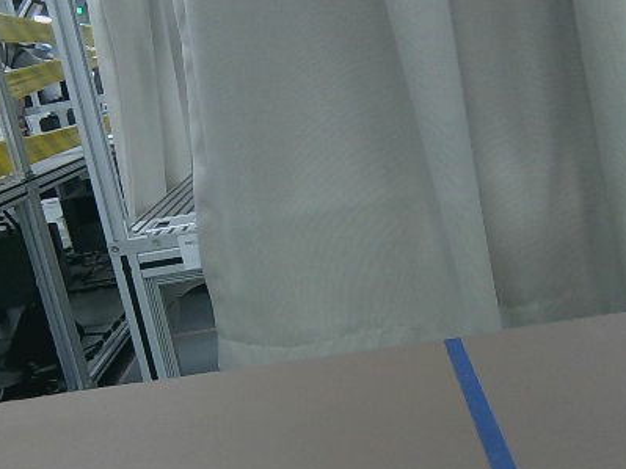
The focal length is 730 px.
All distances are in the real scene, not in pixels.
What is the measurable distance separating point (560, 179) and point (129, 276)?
624 millimetres

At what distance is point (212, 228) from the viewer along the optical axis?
1.016 meters

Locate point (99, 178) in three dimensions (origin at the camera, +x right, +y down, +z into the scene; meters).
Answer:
(-0.296, -0.078, 1.022)

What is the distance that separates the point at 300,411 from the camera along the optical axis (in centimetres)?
38.8

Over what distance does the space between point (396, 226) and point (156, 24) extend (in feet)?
2.231

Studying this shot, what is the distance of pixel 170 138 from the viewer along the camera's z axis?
1.452 metres

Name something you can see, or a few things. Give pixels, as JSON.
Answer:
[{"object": "off-white pleated curtain", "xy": [414, 118]}]

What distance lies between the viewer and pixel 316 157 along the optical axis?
0.997m

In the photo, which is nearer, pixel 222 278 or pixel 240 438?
pixel 240 438

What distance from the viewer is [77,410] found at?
43.9 cm

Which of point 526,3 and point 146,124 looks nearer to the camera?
point 526,3

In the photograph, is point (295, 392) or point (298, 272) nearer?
point (295, 392)

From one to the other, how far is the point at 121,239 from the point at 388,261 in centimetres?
38.3

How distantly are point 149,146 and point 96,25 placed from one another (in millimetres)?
229

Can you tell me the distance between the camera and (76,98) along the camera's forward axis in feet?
3.249

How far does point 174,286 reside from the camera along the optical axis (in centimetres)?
117.0

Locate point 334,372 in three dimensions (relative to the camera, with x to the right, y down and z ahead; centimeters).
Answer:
(1.3, 8.1, 42.5)

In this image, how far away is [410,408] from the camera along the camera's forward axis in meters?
0.368
